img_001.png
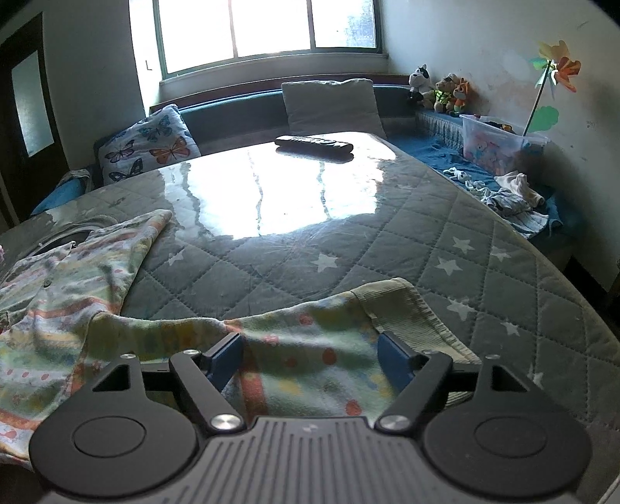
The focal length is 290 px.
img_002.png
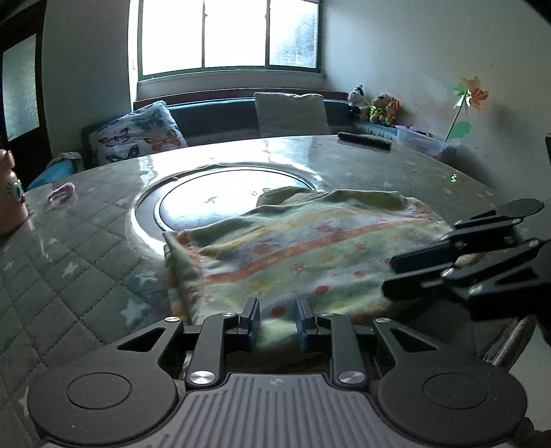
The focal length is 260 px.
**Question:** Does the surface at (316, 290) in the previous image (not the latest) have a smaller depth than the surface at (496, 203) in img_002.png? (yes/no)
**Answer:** yes

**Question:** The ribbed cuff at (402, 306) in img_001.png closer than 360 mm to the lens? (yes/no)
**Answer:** yes

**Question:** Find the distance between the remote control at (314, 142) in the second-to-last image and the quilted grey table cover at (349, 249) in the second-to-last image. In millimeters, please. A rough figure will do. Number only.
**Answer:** 313

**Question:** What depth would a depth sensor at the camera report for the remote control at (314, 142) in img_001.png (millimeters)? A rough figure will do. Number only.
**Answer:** 479

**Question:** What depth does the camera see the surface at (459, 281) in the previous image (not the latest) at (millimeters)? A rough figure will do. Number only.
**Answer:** 204

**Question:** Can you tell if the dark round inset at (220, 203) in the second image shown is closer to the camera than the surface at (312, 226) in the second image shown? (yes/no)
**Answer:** no

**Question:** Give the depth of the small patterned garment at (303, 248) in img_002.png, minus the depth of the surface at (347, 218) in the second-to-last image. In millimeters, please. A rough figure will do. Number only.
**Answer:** -68

